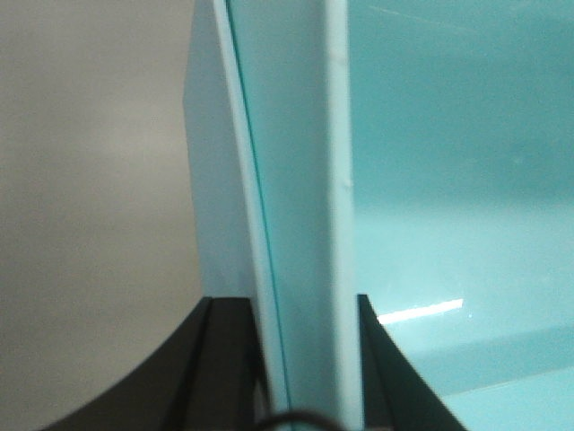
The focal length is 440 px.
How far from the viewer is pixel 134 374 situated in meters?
0.075

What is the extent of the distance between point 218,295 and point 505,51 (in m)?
0.191

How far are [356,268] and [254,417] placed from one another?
151 millimetres

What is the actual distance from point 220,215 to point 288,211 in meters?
0.061

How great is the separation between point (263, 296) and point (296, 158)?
30 mm

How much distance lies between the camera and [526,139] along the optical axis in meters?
0.240

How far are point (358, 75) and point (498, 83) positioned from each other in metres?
0.076

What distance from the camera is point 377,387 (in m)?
0.071

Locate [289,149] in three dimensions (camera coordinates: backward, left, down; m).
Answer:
(-0.092, -0.003, -0.010)

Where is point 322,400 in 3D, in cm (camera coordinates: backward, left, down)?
(-7.5, -0.8, 3.4)

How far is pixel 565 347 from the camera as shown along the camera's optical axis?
0.240 metres

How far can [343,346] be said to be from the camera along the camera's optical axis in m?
0.071

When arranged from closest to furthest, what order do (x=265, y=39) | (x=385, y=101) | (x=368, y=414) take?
1. (x=368, y=414)
2. (x=265, y=39)
3. (x=385, y=101)

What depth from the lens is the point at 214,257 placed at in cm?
17.7

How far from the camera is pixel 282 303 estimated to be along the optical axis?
0.094 metres

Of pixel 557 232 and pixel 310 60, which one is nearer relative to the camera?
pixel 310 60

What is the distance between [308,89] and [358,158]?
150 mm

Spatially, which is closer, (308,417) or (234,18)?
(308,417)

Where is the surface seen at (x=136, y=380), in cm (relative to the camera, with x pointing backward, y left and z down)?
(-7.4, 2.3, 3.0)

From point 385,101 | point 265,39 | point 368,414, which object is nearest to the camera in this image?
point 368,414

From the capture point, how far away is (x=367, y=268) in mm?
223

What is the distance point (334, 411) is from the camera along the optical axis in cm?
7.0

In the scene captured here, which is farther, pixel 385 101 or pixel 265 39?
pixel 385 101
